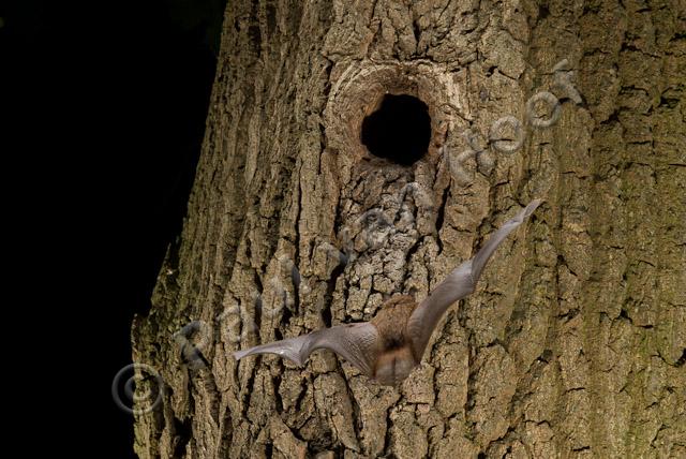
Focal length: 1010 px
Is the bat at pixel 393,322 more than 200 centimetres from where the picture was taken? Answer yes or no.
no
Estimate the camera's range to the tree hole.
about 82.5 centimetres
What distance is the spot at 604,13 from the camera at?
about 78.9 centimetres
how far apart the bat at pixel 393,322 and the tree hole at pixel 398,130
about 17.1 centimetres
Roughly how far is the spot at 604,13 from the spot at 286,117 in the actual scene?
about 26.1 centimetres
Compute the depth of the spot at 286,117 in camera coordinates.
about 81.5 centimetres
